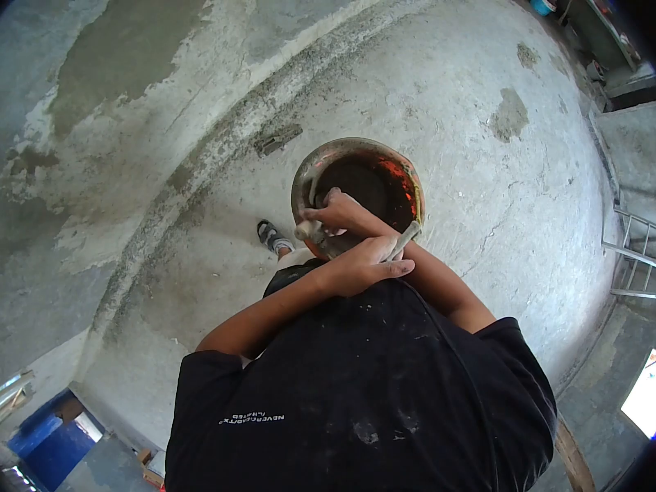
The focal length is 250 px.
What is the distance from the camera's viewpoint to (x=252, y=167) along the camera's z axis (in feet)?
4.485

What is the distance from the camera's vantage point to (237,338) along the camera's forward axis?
33.9 cm

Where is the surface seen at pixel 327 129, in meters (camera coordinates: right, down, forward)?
(0.008, -0.662, 1.326)

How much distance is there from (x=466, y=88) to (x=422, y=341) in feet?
5.637

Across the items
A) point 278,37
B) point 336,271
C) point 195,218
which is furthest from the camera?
point 195,218

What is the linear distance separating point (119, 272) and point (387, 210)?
179.0cm

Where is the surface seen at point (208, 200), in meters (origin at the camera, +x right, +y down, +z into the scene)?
(-0.712, -0.280, 1.383)

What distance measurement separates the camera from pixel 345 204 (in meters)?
0.472

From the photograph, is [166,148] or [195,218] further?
[195,218]

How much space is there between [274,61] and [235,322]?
53.92 inches

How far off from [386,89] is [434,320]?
4.717 feet

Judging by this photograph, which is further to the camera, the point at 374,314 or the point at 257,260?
the point at 257,260

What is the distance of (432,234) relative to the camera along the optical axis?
4.643 ft

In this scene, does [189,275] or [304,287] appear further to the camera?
[189,275]

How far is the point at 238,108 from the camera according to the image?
1.220m

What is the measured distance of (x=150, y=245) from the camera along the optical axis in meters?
1.371

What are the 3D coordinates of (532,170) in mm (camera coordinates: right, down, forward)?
(1487, -540, 1311)

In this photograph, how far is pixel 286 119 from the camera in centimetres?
131.5

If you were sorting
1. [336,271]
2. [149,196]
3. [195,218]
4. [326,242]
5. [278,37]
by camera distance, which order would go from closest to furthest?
[336,271], [326,242], [278,37], [149,196], [195,218]

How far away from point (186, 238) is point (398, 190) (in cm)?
132.8

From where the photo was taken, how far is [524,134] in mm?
1262

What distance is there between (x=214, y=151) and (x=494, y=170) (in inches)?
68.80

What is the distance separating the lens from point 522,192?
134.7 centimetres
